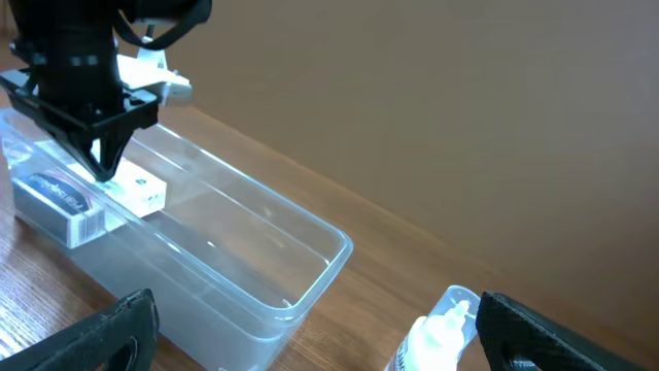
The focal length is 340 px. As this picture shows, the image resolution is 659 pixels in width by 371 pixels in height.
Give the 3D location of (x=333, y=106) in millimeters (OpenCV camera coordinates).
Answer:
(13, -144, 621)

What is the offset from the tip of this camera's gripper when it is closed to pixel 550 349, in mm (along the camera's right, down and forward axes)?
(45, -1, -28)

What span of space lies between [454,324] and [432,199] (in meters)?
0.401

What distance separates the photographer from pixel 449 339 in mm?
219

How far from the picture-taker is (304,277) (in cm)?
36.5

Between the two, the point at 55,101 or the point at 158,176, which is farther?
the point at 158,176

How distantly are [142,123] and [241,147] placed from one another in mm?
368

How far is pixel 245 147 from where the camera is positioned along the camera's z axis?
0.662m

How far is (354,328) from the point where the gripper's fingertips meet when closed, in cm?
28.1

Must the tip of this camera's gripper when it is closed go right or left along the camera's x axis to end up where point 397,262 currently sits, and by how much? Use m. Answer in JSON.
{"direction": "right", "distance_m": 0.106}

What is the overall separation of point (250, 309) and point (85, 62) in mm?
211

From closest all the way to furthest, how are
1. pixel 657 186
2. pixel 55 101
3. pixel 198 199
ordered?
pixel 55 101 < pixel 198 199 < pixel 657 186

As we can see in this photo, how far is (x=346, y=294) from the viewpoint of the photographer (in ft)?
1.286

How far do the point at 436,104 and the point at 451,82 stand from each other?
0.132ft

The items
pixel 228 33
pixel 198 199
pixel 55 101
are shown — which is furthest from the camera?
pixel 228 33

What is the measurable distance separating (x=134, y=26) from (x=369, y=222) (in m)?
0.425

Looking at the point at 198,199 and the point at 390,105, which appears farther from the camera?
the point at 390,105

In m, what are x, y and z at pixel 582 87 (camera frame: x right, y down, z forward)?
(0.362, -0.137, 0.467)

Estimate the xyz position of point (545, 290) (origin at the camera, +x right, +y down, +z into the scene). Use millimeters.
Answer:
(379, 183, 572)

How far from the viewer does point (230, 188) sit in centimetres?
35.6

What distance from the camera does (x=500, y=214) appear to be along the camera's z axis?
0.563 meters

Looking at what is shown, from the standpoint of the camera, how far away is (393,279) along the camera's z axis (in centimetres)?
45.1

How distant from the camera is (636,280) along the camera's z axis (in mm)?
515

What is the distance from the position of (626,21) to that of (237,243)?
568 millimetres

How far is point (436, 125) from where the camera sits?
560 millimetres

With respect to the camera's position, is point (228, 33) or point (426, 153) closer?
point (426, 153)

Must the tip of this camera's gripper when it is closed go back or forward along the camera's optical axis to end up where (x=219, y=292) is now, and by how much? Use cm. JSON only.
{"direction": "forward", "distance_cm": 12.0}
